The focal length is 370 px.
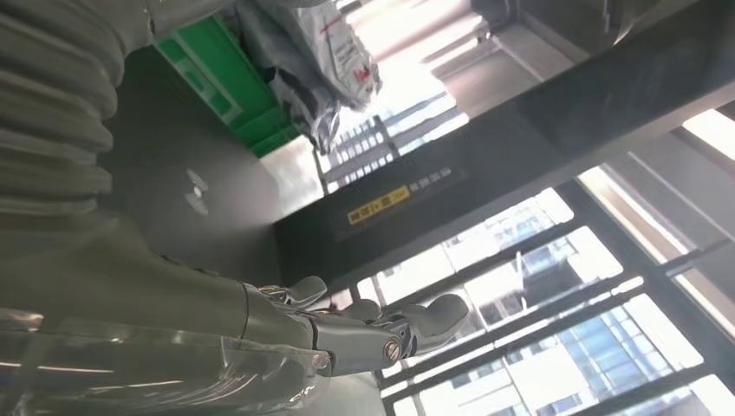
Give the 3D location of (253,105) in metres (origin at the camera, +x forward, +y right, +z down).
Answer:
(0.658, -0.199, -0.190)

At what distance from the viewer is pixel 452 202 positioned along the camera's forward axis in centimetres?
48.8

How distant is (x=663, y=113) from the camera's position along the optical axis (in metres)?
0.440

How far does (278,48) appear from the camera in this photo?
0.614 m

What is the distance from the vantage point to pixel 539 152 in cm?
47.6

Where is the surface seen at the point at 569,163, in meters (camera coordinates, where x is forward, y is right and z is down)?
(0.459, 0.252, -0.061)

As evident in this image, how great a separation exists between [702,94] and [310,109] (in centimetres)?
50.9

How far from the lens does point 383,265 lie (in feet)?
1.616

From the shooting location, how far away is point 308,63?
0.607m

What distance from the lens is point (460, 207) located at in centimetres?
48.1

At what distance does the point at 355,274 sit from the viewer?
0.494 meters

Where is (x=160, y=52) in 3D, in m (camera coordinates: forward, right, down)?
(0.548, -0.304, -0.238)

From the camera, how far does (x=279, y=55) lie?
2.012ft
